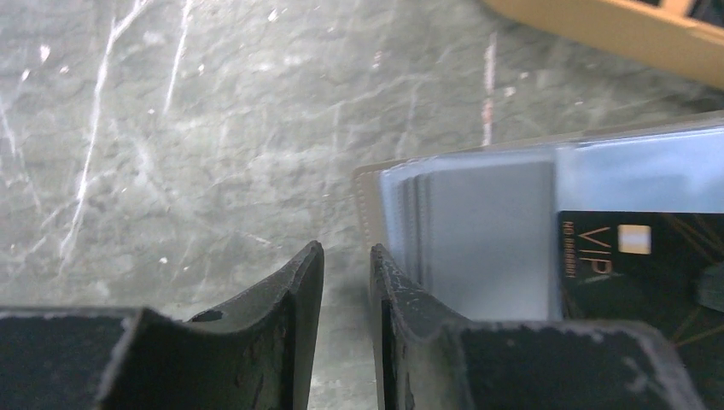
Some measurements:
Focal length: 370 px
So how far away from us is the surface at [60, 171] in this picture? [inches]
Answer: About 6.6 inches.
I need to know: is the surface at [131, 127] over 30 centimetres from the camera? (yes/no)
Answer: No.
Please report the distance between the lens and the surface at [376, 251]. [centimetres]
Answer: About 13.4 centimetres.
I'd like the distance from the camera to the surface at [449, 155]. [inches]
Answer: About 6.3 inches.
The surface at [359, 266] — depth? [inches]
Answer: About 6.8 inches.
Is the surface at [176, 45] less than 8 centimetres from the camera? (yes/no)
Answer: No.
